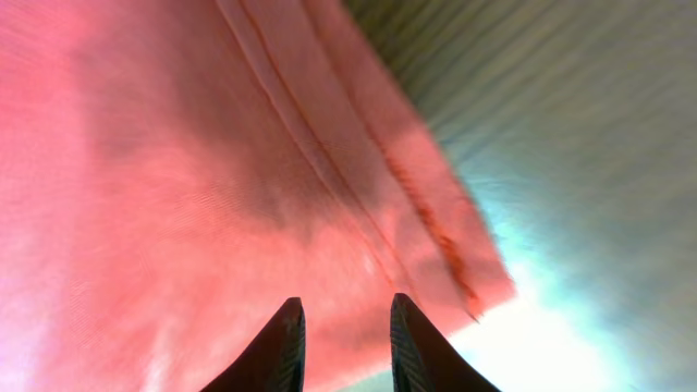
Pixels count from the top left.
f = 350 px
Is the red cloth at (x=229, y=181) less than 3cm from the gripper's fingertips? no
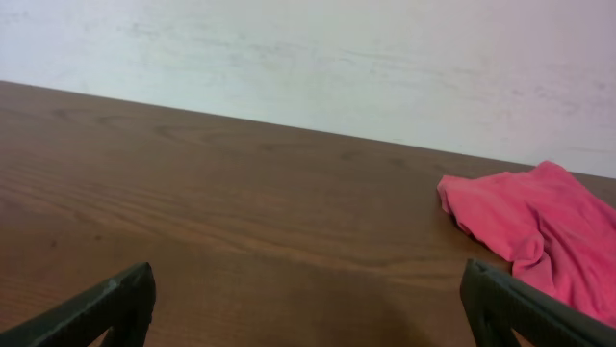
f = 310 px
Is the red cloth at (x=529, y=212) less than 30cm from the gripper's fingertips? no
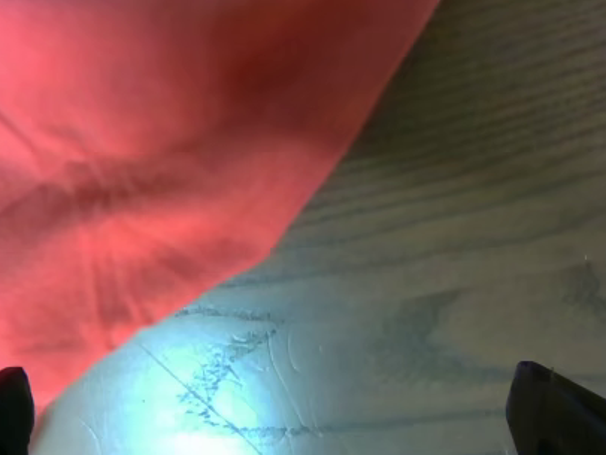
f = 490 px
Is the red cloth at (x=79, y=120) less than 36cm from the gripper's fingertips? yes
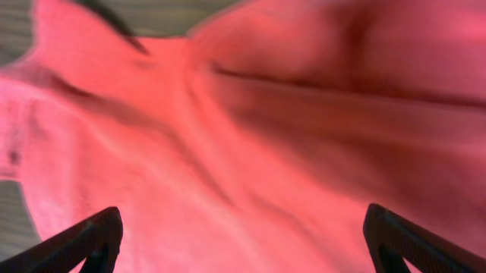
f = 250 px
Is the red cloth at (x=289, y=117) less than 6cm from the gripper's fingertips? no
